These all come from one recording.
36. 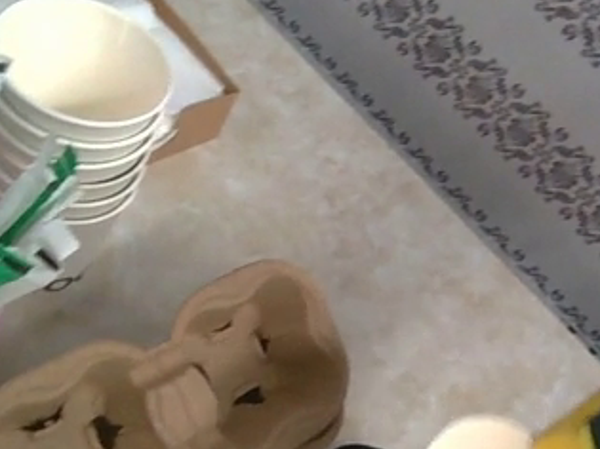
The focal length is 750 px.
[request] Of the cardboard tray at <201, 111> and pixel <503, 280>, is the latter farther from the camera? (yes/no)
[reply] yes
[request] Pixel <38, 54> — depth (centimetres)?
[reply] ~39.6 cm
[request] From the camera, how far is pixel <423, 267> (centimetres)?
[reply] ~67.7 cm
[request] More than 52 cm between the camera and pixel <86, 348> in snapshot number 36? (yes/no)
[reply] no
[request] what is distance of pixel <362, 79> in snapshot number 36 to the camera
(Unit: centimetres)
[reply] ~83.3 cm
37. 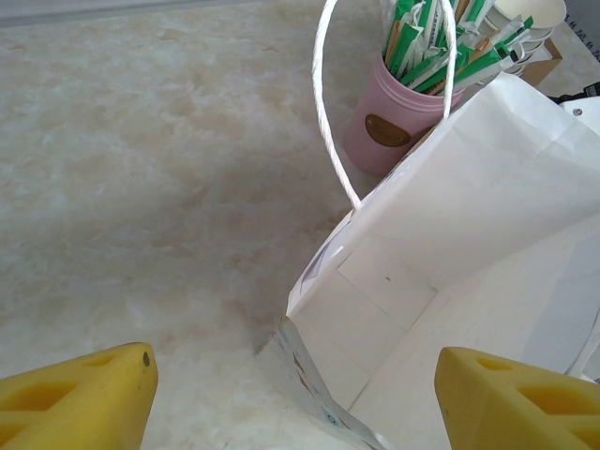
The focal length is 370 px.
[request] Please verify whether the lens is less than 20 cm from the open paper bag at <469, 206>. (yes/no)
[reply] no
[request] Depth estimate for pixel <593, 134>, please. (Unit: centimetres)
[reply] ~21.9 cm
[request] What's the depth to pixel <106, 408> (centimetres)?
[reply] ~7.1 cm
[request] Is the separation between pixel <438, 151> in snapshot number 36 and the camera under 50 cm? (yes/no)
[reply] no
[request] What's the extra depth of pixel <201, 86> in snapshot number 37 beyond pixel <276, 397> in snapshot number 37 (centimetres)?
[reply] ~15.6 cm
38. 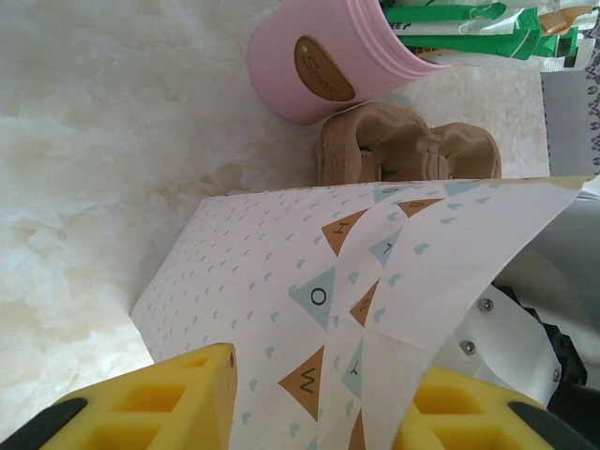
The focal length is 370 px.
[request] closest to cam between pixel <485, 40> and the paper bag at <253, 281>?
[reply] the paper bag at <253, 281>
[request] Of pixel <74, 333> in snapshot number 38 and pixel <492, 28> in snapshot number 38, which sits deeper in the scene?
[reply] pixel <74, 333> in snapshot number 38
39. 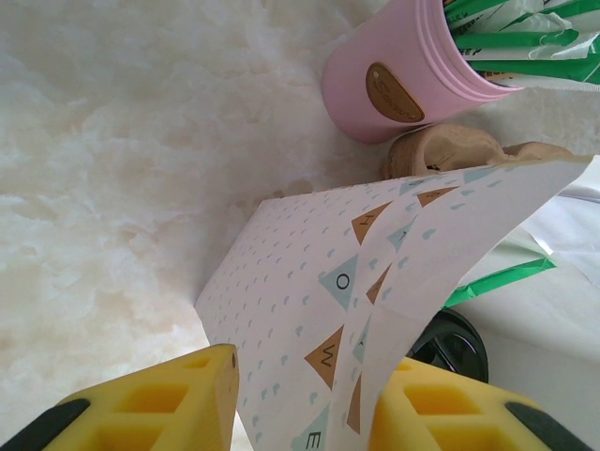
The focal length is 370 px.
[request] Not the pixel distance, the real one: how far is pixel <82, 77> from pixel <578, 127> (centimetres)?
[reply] ~59.4 cm
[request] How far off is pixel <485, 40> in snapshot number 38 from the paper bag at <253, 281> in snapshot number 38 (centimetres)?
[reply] ~15.9 cm
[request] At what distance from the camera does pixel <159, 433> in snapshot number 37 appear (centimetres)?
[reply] ~35.8 cm
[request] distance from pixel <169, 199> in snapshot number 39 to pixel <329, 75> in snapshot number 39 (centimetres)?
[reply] ~18.4 cm
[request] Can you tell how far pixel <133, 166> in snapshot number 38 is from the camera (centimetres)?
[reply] ~28.1 cm
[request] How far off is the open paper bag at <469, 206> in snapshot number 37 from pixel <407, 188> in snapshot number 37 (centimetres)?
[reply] ~6.2 cm
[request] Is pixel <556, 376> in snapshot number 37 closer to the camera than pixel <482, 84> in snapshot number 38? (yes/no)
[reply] yes
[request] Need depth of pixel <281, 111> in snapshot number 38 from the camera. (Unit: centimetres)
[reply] ~33.7 cm
